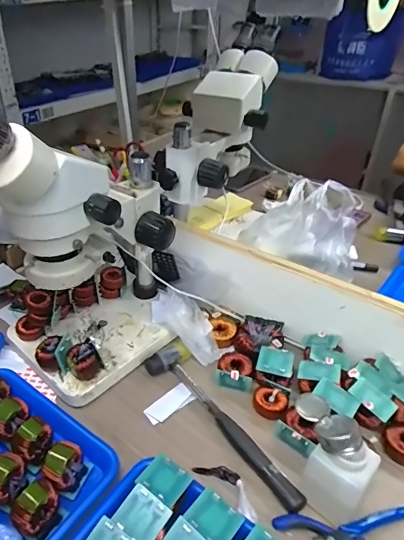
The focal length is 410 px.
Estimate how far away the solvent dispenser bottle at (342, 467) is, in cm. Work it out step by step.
Endpoints: (356, 421), (314, 506)
True size ≈ 9.9 cm
Size in the image = √((356 − 314)² + (506 − 421)²) = 95 px
Distance = focal length × true size ÷ size in the image = 410 × 9.9 ÷ 95 = 42.7 cm
